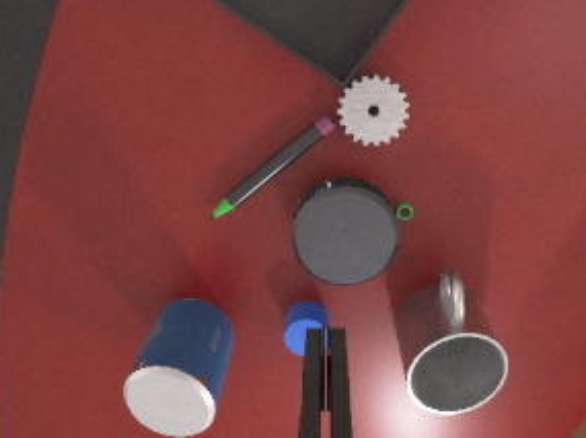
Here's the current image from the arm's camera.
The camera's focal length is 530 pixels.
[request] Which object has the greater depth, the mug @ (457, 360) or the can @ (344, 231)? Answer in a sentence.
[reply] The mug is further away.
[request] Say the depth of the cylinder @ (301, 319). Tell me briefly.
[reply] Approximately 440mm.
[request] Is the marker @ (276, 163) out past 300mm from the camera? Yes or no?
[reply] yes
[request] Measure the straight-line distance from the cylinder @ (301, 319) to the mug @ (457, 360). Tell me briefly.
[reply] Around 157mm.
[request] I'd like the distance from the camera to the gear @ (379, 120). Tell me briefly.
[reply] 391mm.
